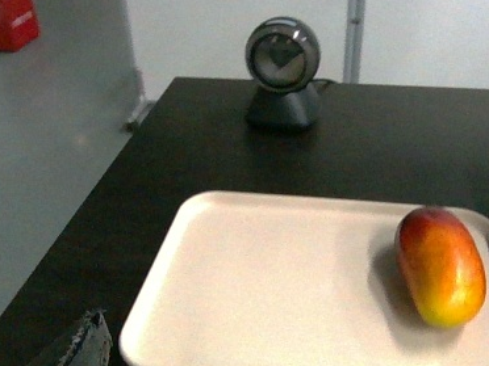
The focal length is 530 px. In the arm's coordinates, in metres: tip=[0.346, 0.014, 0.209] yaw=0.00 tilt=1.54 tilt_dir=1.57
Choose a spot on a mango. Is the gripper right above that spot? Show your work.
Mango: pixel (441, 265)
Going straight down, the gripper lands: below the picture
Error right in the picture ≈ 0.118 m
Error up in the picture ≈ 0.227 m
Picture right, in the arm's axes = (cos(yaw), sin(yaw)) = (cos(0.00), sin(0.00)) = (1.000, 0.000)
Picture up, in the arm's axes = (-sin(yaw), cos(yaw)) = (0.000, 1.000)
Move = error right × picture right + error up × picture up = 0.118 × (1.000, 0.000) + 0.227 × (0.000, 1.000) = (0.118, 0.227) m
Goal = tip + move = (0.346, 0.014) + (0.118, 0.227) = (0.464, 0.241) m
Distance to move = √(0.118² + 0.227²) = 0.256 m
Lined up (within 0.02 m)? 0.256 ≥ 0.02, so no
